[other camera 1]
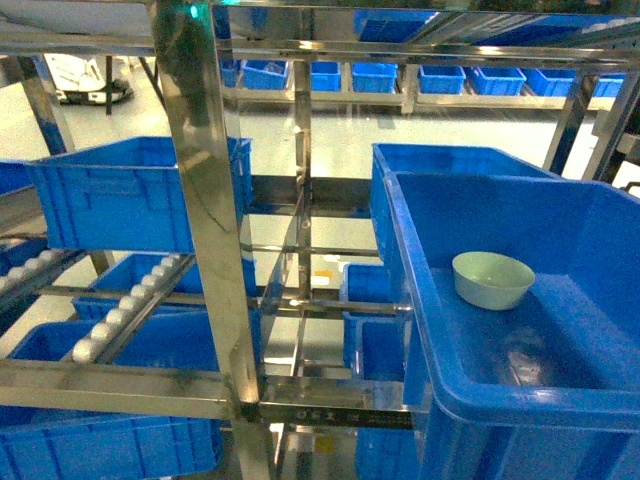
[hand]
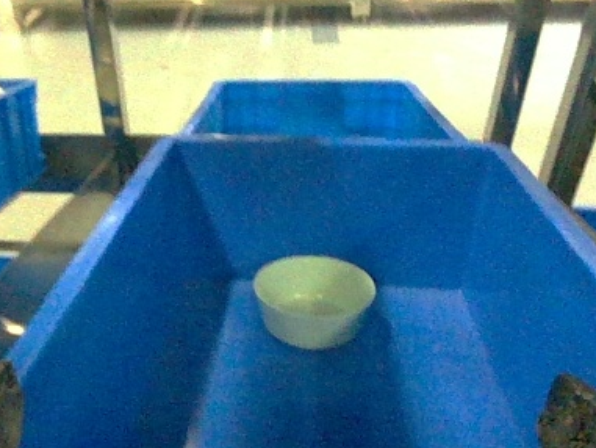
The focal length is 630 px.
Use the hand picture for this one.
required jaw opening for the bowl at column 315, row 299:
11 centimeters
